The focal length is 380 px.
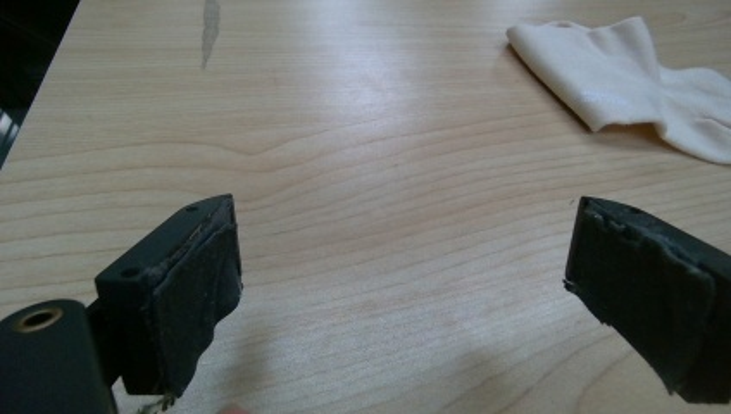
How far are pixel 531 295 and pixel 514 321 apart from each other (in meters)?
0.013

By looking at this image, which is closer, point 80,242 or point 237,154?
point 80,242

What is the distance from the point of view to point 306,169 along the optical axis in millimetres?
151

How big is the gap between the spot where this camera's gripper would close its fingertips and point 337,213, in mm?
33

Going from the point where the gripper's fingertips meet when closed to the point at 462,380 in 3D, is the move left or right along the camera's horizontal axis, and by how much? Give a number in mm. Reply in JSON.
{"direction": "right", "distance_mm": 18}

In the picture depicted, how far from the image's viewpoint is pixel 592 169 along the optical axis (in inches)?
6.58

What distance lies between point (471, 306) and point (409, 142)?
7.8 centimetres

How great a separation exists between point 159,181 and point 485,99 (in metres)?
0.157

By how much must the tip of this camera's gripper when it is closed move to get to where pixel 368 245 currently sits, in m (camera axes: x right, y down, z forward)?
(-0.009, 0.006, 0.018)

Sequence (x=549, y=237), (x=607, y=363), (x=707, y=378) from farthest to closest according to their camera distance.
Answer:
(x=549, y=237), (x=607, y=363), (x=707, y=378)

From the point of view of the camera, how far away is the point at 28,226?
12.4 centimetres

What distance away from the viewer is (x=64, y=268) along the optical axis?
0.116m

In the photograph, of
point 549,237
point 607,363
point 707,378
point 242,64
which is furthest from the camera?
point 242,64

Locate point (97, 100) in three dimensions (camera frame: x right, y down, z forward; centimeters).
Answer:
(-12.0, -4.8, 16.6)

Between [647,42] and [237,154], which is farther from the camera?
[647,42]

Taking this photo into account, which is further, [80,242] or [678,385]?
[80,242]

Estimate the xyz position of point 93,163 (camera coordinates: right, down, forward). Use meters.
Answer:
(-0.105, -0.017, 0.144)

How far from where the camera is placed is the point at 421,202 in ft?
0.480

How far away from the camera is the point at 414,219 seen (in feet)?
0.462

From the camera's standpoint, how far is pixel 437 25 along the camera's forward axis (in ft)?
0.786

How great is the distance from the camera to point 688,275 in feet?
0.203

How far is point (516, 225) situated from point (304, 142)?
3.66 inches

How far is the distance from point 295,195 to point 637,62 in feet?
0.659

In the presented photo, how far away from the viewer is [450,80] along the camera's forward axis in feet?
0.662

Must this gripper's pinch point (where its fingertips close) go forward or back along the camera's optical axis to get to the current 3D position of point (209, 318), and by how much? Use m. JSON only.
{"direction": "back", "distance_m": 0.036}

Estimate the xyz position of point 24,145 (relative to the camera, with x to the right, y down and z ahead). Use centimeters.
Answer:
(-13.4, -2.4, 14.6)
